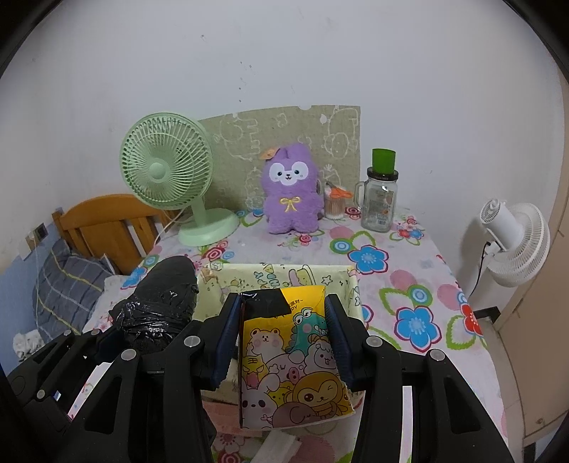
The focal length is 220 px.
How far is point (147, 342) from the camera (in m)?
0.099
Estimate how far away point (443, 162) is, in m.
0.480
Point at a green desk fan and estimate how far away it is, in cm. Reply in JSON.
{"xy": [166, 163], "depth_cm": 35.0}
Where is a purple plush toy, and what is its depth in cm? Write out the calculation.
Location: (293, 203)
Opposite edges: (264, 191), (316, 186)
Apparent size = sqrt((316 - 264)^2 + (191 - 186)^2) = 52 px
Real size: about 12.1 cm
Depth = focal length * real size / apparent size = 220 * 12.1 / 52 = 51.2 cm
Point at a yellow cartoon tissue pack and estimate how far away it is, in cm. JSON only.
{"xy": [289, 376], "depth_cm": 8.2}
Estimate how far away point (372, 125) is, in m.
0.469
